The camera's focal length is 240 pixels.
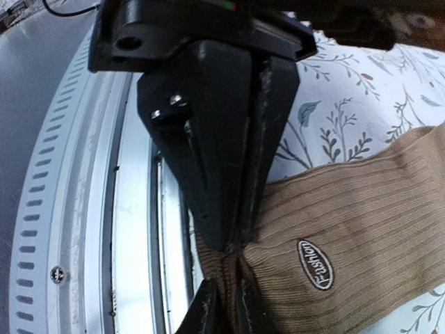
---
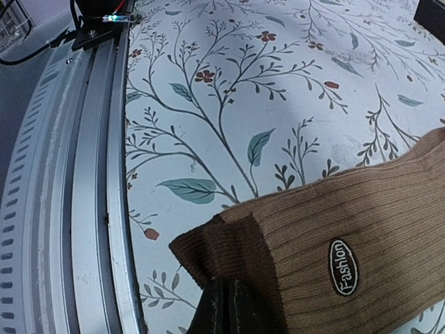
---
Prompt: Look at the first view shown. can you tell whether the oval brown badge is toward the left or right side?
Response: Right

